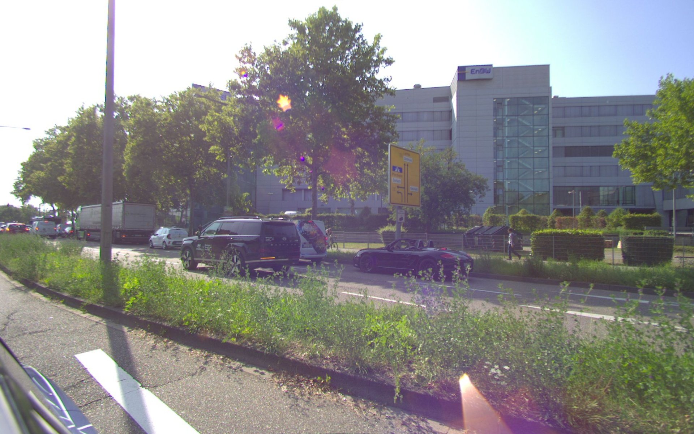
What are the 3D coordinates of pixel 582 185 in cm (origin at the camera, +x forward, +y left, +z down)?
(6690, -4471, -541)

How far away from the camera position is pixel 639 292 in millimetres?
9296

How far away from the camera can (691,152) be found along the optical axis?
25303mm

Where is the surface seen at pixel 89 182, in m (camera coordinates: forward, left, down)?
(42.48, 29.75, -3.86)

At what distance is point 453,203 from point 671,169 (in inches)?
545

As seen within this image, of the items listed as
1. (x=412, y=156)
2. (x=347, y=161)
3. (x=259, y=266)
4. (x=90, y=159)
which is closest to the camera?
(x=259, y=266)

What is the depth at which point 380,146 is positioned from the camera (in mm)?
18326

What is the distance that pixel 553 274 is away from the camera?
10848 millimetres

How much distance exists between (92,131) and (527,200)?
67.1 meters

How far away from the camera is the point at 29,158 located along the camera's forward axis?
59.1 meters

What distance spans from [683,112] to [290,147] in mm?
25476

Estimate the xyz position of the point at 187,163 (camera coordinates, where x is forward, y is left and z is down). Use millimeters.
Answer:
(28758, 12336, -4080)

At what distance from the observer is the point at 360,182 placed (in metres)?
21.4

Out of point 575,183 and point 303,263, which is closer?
point 303,263

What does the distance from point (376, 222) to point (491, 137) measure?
35091mm

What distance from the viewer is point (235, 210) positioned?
3081 cm

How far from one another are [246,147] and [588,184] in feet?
227

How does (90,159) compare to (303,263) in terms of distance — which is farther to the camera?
(90,159)

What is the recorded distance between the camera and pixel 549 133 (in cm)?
6213

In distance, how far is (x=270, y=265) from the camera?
32.1 feet

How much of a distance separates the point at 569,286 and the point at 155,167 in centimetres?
2782

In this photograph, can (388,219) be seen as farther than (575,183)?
No

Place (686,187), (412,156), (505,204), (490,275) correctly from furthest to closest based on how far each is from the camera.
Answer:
(505,204) → (686,187) → (412,156) → (490,275)
